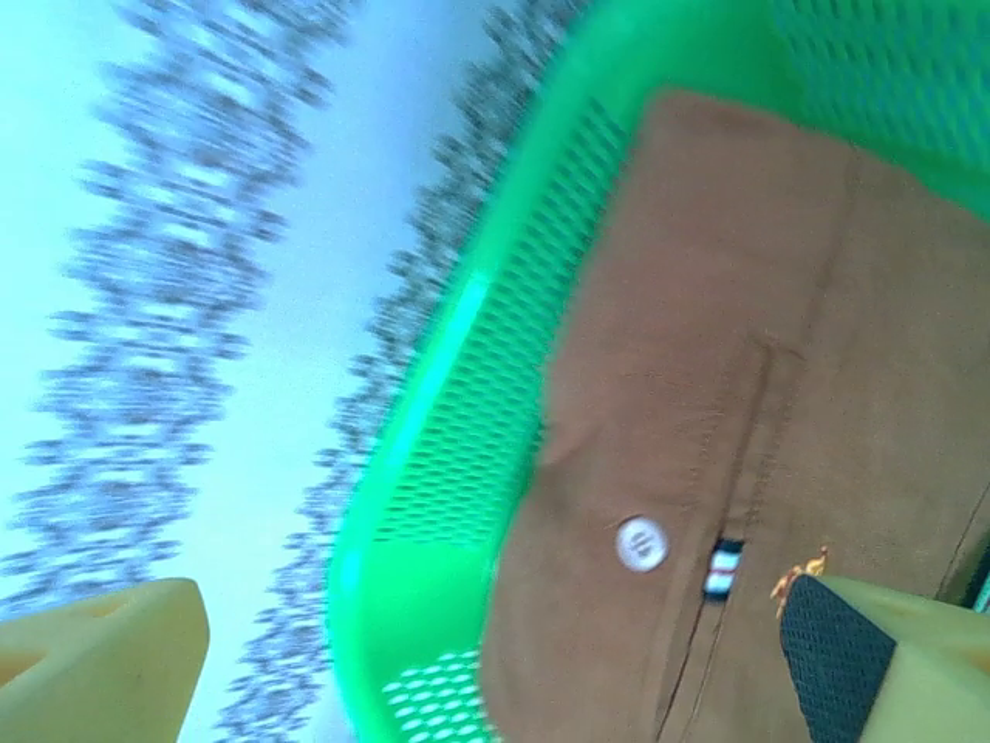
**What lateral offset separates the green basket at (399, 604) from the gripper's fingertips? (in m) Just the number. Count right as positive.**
-0.054

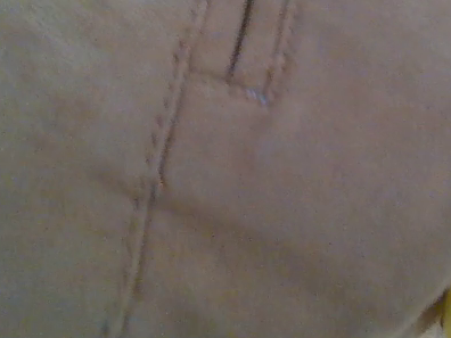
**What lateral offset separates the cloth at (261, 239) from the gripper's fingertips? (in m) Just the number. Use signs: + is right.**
-0.005

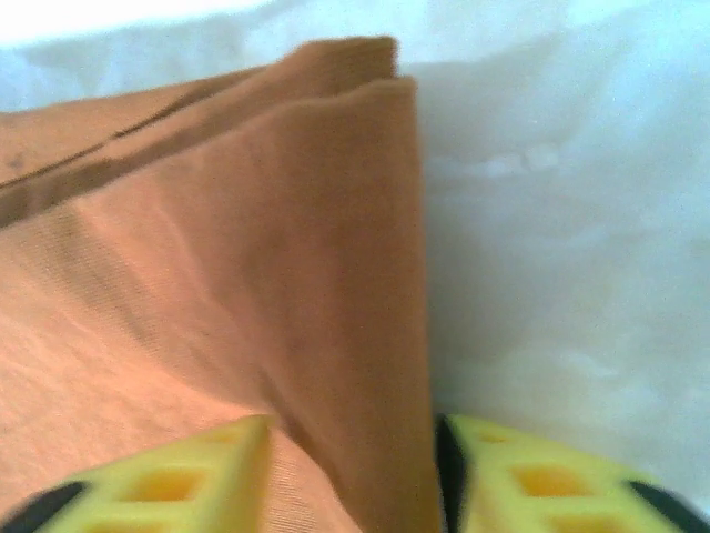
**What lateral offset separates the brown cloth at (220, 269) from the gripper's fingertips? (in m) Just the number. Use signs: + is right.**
-0.029

